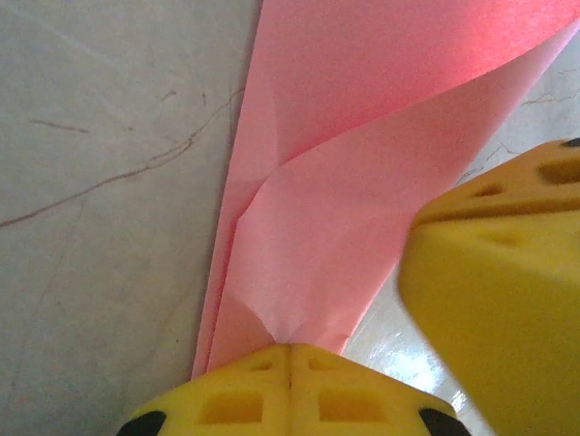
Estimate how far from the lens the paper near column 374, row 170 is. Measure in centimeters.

~9 cm

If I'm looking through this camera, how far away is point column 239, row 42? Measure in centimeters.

~7 cm

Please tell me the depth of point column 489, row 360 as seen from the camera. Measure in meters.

~0.06 m

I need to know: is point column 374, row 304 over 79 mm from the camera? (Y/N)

Y

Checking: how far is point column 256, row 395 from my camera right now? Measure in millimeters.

~70 mm

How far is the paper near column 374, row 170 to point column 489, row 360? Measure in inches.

~2 in

